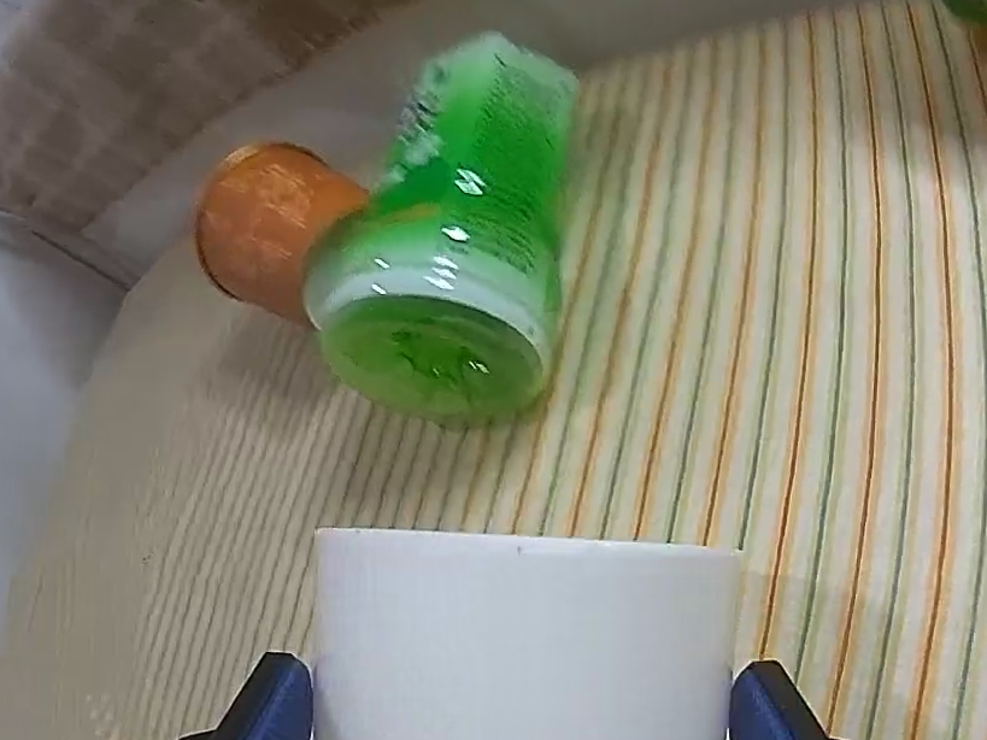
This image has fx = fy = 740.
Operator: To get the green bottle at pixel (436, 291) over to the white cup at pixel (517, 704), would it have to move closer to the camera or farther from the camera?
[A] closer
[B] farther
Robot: [A] closer
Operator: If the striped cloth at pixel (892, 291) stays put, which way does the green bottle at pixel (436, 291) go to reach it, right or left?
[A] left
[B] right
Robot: [B] right
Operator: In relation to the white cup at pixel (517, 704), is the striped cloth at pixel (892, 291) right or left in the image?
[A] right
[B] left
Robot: [A] right
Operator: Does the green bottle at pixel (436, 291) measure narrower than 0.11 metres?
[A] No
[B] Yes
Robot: [B] Yes
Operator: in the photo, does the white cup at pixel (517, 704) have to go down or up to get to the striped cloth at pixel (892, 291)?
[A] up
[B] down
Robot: [A] up
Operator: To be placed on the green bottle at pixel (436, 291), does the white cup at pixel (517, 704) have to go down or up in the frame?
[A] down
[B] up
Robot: [B] up
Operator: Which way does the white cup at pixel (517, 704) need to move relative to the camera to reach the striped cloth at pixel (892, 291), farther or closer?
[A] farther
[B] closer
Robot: [A] farther
